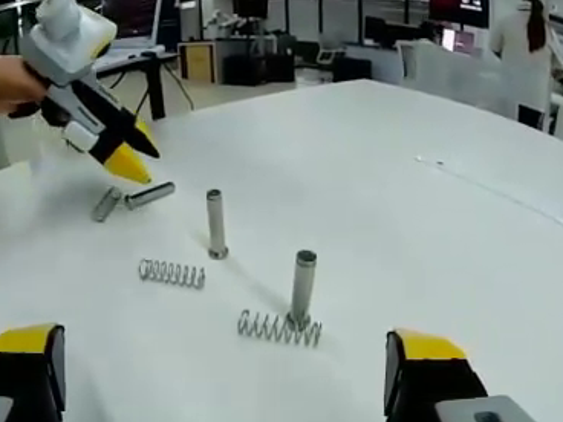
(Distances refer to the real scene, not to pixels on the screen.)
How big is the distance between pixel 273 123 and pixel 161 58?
0.24m

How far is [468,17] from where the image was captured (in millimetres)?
2360

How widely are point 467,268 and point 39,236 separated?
417 mm

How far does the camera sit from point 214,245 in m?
0.26

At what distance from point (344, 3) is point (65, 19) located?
594.5cm

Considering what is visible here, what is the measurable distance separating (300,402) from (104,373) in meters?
0.12

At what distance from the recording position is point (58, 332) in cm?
8.8

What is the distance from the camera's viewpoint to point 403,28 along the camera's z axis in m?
4.41

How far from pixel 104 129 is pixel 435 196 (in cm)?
37.5

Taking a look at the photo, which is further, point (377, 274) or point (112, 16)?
point (112, 16)

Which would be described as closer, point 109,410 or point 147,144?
point 109,410

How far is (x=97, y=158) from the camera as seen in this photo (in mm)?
273

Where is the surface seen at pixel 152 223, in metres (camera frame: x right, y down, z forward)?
(-0.126, 0.014, 0.300)

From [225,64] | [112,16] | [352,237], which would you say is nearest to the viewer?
[352,237]

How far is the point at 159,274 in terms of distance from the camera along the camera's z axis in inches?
9.50

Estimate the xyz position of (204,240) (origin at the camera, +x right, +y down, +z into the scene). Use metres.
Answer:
(-0.068, 0.027, 0.282)

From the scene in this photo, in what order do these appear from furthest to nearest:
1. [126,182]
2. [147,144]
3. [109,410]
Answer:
[126,182] → [147,144] → [109,410]

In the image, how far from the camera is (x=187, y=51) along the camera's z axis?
15.096 feet

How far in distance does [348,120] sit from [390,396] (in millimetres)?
596

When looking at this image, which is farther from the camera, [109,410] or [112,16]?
[112,16]

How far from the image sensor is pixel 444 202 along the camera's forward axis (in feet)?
1.16

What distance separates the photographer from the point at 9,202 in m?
0.32

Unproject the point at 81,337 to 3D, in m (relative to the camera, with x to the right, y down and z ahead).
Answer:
(-0.131, 0.090, 0.178)
